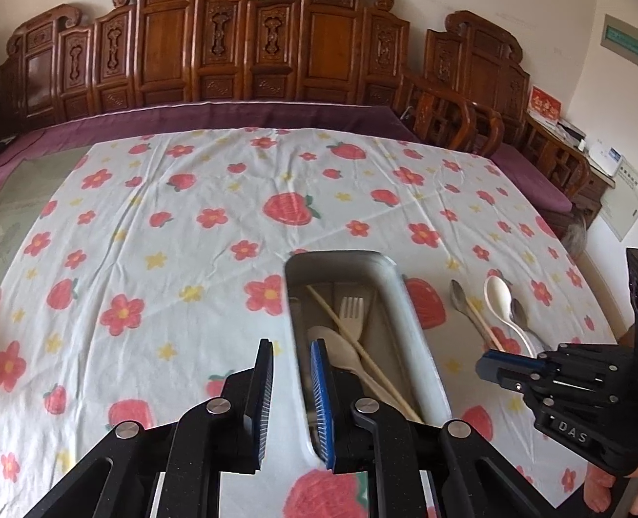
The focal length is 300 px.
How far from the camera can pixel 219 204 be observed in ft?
1.40

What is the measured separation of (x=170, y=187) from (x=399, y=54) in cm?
120.1

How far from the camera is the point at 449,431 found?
65mm

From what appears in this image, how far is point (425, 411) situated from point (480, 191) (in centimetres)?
53.9

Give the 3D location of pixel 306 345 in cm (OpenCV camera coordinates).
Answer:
(-1.1, 8.6, 29.1)

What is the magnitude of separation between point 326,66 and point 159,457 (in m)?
1.35

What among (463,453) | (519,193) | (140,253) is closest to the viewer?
(463,453)

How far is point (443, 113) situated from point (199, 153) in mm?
812

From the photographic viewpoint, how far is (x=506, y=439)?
0.24 m

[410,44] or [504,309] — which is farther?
[410,44]

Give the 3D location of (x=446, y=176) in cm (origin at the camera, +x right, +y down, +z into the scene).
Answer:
(28.8, -18.6, 61.5)

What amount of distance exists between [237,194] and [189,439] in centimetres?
42.7

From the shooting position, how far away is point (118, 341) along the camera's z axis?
256mm

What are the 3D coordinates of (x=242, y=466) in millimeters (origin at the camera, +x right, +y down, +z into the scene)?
(-19, 54, 63)

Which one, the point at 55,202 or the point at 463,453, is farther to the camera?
the point at 55,202

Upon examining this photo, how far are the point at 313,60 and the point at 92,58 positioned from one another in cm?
100.1

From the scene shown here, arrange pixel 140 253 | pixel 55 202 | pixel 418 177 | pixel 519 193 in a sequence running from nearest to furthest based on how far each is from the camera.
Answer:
pixel 140 253, pixel 55 202, pixel 418 177, pixel 519 193

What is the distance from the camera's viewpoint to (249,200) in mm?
443

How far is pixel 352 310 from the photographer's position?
0.31 meters

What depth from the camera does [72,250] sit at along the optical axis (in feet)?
1.06

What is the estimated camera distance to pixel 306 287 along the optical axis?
1.107 feet

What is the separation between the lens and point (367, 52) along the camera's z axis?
1070 mm

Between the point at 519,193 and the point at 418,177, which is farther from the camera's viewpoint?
the point at 519,193
